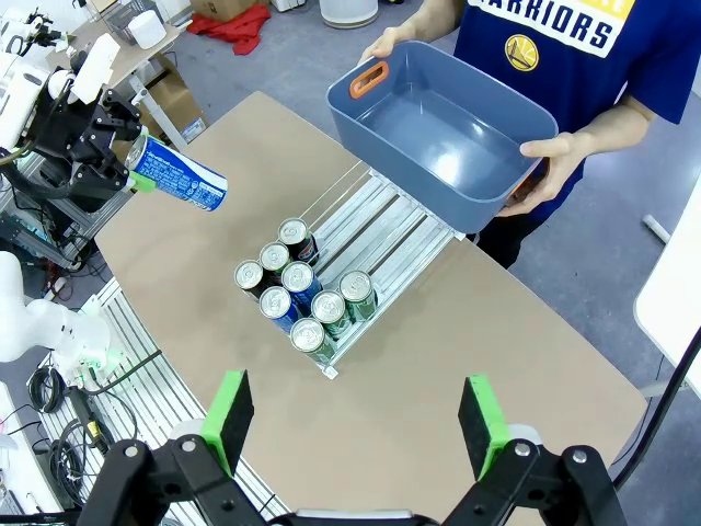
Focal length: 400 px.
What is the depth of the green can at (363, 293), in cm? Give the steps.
True span ≈ 4.4 cm
Endpoints: (346, 300), (373, 290)
Span in the image = √((373 - 346)² + (300 - 290)²) = 29 px
Depth = focal length × true span / span in the image = 400 × 4.4 / 29 = 60.7 cm
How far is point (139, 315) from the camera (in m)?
0.789
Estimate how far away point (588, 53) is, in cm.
44.6
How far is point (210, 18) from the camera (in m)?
2.465
